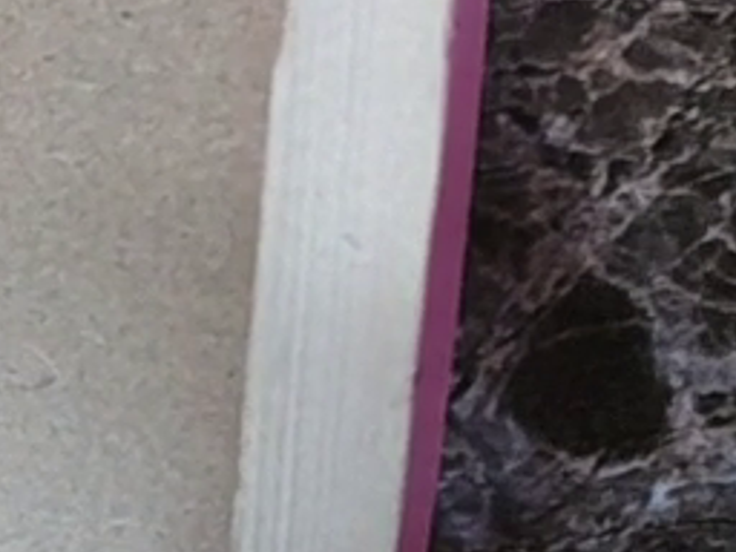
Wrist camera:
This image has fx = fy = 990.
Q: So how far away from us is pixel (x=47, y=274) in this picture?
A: About 100 mm.
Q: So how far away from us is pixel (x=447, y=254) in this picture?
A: About 91 mm.
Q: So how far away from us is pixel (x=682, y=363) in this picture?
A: About 91 mm.
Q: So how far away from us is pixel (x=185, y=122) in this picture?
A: About 95 mm.
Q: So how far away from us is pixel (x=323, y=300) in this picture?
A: About 91 mm.
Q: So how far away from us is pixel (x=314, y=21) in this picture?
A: About 90 mm.
